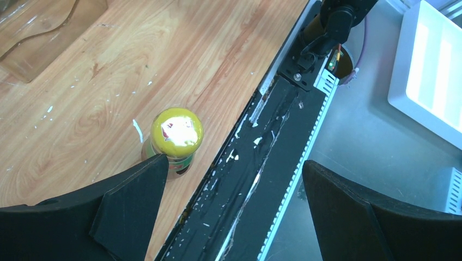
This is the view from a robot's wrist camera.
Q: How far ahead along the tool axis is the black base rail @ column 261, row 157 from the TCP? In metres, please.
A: 0.127 m
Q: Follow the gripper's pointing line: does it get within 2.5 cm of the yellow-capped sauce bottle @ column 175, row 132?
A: no
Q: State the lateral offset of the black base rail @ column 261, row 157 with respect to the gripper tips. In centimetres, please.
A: 4.0 cm right
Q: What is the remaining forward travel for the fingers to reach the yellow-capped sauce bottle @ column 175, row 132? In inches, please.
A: 0.5 in
